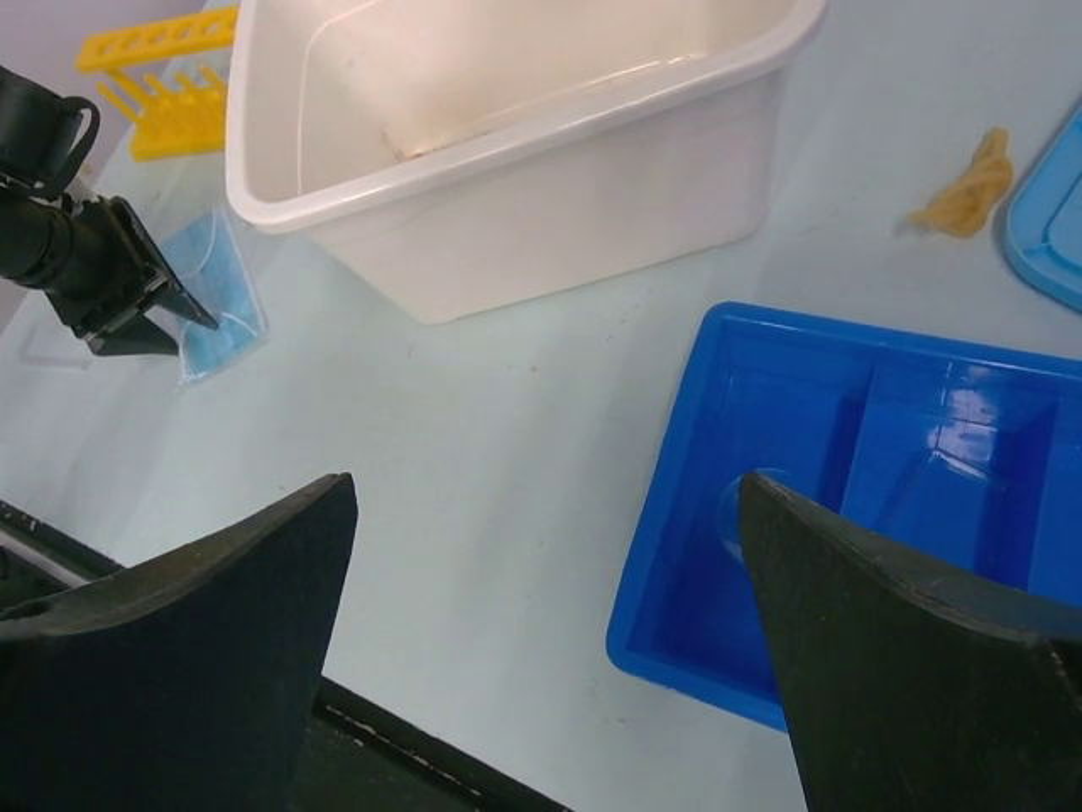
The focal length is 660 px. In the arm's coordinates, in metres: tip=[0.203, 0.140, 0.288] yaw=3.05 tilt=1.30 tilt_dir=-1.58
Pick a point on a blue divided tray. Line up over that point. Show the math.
Blue divided tray: pixel (937, 440)
Spot straight below the gripper: (687, 607)
Offset right in the image ≈ 0.150 m
Offset up in the image ≈ 0.085 m
Image right, in the arm's axes = (cos(yaw), sin(yaw)) = (cos(3.05), sin(3.05)) = (-0.996, 0.091)
Image up, in the arm's axes = (-sin(yaw), cos(yaw)) = (-0.091, -0.996)
Move = offset right × image right + offset up × image up = 0.150 × (-0.996, 0.091) + 0.085 × (-0.091, -0.996) = (-0.157, -0.071) m
Target = tip + move = (0.203, 0.140) + (-0.157, -0.071) = (0.046, 0.069) m
Distance to move = √((-0.157)² + (-0.071)²) = 0.172 m
Lined up before the move (within 0.02 m)? 0.172 ≥ 0.02, so no
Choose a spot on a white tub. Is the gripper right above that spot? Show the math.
White tub: pixel (486, 153)
Spot straight below the gripper: (687, 607)
Offset right in the image ≈ -0.057 m
Offset up in the image ≈ 0.197 m
Image right, in the arm's axes = (cos(yaw), sin(yaw)) = (cos(3.05), sin(3.05)) = (-0.996, 0.091)
Image up, in the arm's axes = (-sin(yaw), cos(yaw)) = (-0.091, -0.996)
Move = offset right × image right + offset up × image up = -0.057 × (-0.996, 0.091) + 0.197 × (-0.091, -0.996) = (0.039, -0.201) m
Target = tip + move = (0.203, 0.140) + (0.039, -0.201) = (0.242, -0.061) m
Distance to move = √(0.039² + (-0.201)²) = 0.205 m
Lined up (within 0.02 m)? 0.205 ≥ 0.02, so no
